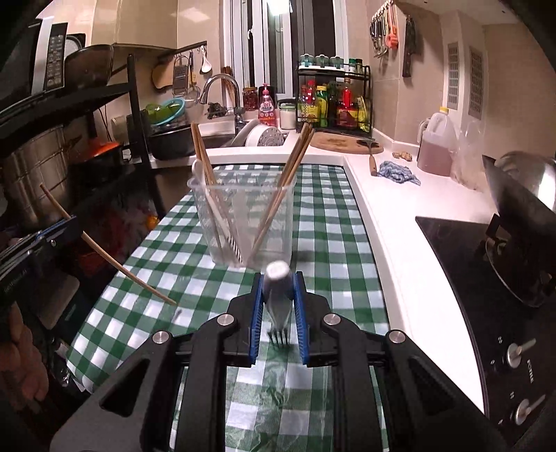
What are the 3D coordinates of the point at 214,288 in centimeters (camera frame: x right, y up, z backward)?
(-10.0, -9.5, -31.9)

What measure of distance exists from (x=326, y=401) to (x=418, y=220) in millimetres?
350

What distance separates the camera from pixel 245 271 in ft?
1.15

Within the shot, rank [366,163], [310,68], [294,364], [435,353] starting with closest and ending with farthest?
[435,353]
[294,364]
[366,163]
[310,68]

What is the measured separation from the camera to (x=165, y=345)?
2.42 inches

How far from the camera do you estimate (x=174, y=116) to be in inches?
40.07

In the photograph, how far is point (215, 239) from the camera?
1.082 ft

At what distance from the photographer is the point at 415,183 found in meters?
0.51

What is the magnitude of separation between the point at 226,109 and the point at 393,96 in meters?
0.85

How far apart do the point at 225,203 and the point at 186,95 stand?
1.29 metres

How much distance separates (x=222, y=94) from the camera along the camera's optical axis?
3.682 feet

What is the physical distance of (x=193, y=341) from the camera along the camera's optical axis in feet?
0.23

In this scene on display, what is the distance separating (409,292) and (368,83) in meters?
1.09

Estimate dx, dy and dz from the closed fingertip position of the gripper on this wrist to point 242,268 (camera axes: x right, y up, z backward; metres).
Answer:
(-0.062, -0.033, -0.225)

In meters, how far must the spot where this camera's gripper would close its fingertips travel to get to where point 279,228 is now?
0.18

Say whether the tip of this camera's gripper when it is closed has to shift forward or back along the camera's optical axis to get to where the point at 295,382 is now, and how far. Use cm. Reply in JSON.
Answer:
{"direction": "forward", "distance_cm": 6.9}

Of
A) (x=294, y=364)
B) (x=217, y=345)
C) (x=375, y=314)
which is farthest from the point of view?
(x=375, y=314)

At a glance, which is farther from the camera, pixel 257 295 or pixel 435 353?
pixel 435 353

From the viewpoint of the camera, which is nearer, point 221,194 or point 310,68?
point 221,194

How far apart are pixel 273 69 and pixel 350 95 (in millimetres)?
542

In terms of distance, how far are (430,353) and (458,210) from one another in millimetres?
417

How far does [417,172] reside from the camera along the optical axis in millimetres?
594

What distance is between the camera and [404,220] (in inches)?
14.18

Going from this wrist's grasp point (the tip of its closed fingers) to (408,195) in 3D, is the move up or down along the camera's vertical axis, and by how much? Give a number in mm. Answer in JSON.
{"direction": "up", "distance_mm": 114}

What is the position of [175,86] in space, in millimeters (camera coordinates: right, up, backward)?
(-681, 936, -1070)

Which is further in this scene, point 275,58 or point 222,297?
point 275,58

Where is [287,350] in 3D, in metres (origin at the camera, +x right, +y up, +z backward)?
(0.012, -0.152, -0.234)
